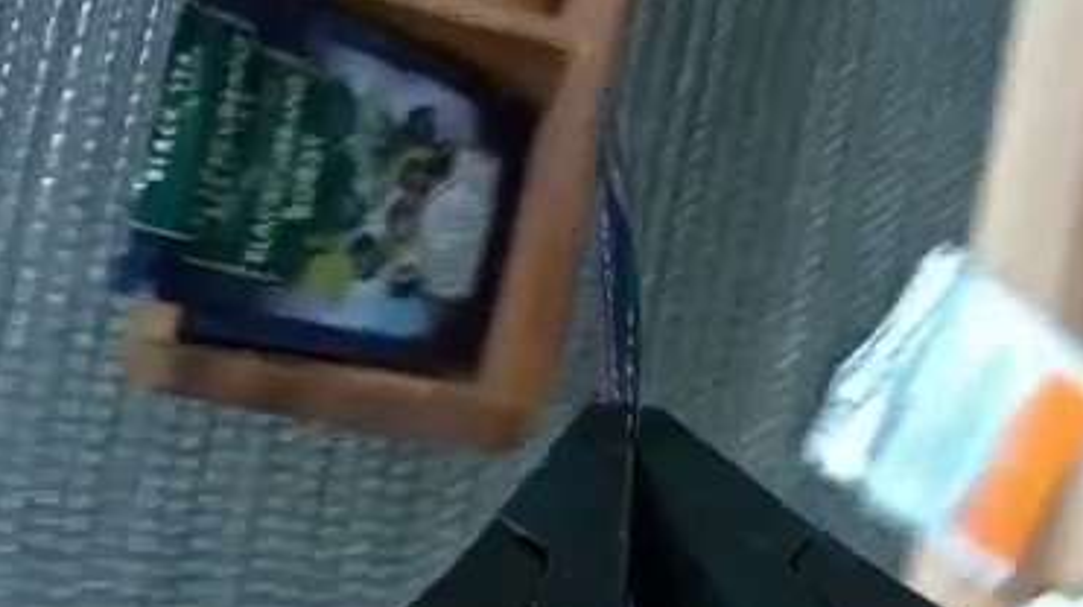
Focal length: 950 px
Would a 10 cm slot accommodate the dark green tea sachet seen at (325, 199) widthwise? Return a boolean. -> True
